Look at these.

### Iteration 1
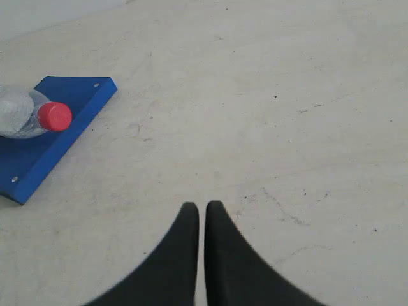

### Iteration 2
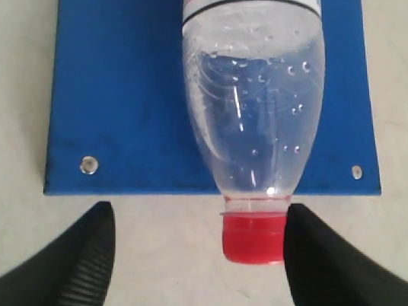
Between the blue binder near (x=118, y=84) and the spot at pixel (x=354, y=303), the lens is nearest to the spot at pixel (x=354, y=303).
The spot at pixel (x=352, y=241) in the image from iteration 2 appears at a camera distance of 9.8 in.
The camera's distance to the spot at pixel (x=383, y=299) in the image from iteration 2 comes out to 2.7 in.
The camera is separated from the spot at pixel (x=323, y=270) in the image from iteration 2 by 3.5 in.
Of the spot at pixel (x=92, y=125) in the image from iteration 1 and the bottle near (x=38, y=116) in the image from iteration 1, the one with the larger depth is the spot at pixel (x=92, y=125) in the image from iteration 1.
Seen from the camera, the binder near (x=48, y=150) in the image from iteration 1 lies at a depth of 14.5 in.
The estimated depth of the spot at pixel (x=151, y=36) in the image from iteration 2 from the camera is 7.5 in.
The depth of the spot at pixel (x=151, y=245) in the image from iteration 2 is 7.9 in.
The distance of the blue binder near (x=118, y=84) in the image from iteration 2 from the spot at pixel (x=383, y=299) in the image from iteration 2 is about 5.8 in.
